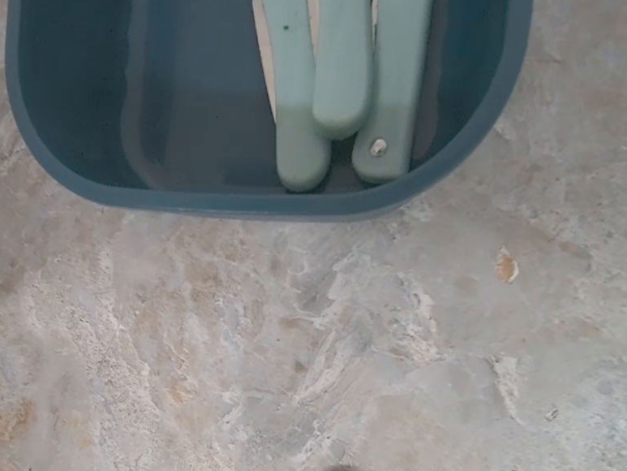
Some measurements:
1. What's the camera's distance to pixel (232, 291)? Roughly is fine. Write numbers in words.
two hundred thirty-eight millimetres
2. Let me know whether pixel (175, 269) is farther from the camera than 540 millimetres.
no
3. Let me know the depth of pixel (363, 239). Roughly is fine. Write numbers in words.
two hundred thirty-three millimetres
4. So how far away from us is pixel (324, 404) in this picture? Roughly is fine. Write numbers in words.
two hundred twenty-five millimetres
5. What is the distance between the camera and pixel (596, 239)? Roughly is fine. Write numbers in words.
two hundred twenty-one millimetres
